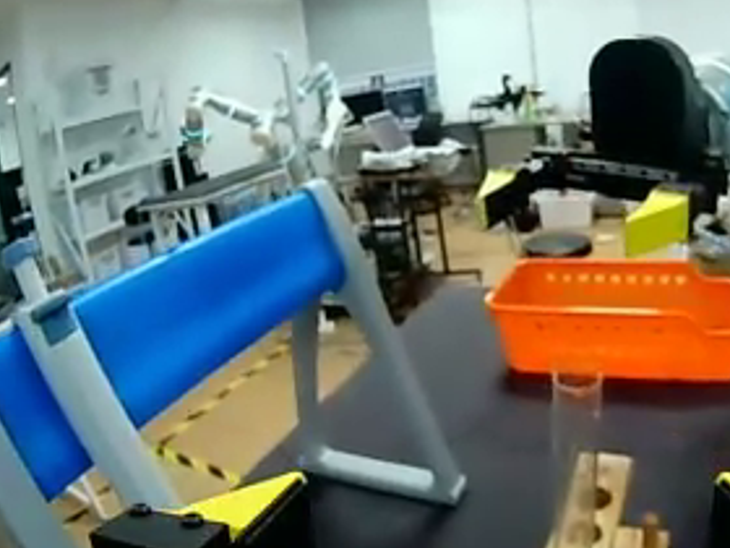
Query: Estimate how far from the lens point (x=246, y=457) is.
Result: ~188.9 centimeters
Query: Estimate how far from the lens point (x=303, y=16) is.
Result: ~626.1 centimeters
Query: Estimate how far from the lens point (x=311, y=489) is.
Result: ~49.6 centimeters
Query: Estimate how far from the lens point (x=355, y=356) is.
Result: ~248.4 centimeters
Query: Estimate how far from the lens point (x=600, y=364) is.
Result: ~55.0 centimeters
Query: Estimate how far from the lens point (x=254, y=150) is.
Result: ~564.5 centimeters
